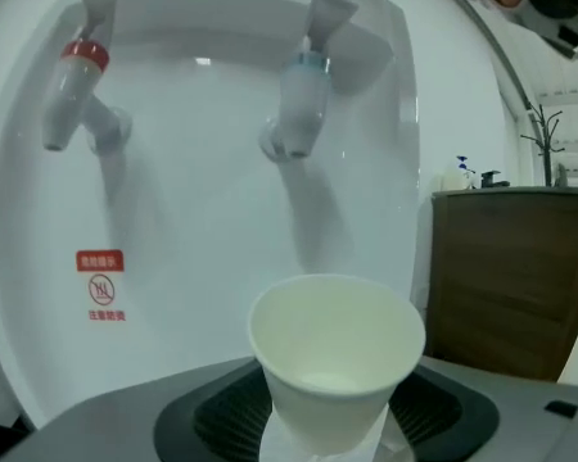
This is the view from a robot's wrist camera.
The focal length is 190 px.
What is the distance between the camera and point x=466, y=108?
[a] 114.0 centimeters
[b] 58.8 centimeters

[b]

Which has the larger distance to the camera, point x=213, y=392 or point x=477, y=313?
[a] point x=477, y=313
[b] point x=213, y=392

[a]

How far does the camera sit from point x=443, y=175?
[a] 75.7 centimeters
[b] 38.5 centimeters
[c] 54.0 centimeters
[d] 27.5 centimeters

[c]

